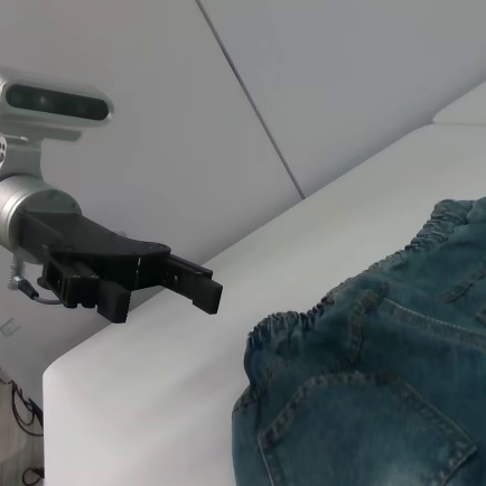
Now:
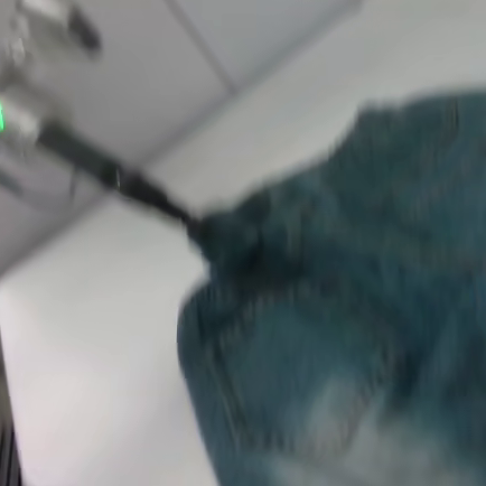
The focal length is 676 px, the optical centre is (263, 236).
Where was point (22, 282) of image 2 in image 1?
[72, 366]
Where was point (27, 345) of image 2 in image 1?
[68, 426]
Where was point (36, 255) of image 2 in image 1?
[89, 342]
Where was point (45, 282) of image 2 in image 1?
[95, 367]
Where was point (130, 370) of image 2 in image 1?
[173, 456]
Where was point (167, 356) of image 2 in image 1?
[214, 445]
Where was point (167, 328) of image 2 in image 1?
[216, 417]
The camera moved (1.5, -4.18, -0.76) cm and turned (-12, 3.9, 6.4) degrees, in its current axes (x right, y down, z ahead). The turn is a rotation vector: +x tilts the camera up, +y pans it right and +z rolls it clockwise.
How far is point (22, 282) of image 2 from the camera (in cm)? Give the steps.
In image 1: (72, 366)
Lens distortion: small
Corrected for the turn = (72, 366) rotated by (12, -3.9, -6.4) degrees = (34, 247)
Disparity in y = 247 − 282 = -35 px
Pixels from centre = 247 − 236 = 11 px
Depth = (focal length × move down − pixels from centre × move ahead) / disparity = (676 × (-4.18) − 11 × (-0.76)) / (-35) = (-2825.68 − (-8.36)) / (-35) = -2817.32 / (-35) = 80.5 cm
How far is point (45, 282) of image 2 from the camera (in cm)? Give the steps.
In image 1: (95, 367)
Lens distortion: small
Corrected for the turn = (95, 367) rotated by (12, -3.9, -6.4) degrees = (57, 245)
Disparity in y = 245 − 282 = -37 px
Pixels from centre = 245 − 236 = 9 px
Depth = (focal length × move down − pixels from centre × move ahead) / disparity = (676 × (-4.18) − 9 × (-0.76)) / (-37) = (-2825.68 − (-6.84)) / (-37) = -2818.84 / (-37) = 76.2 cm
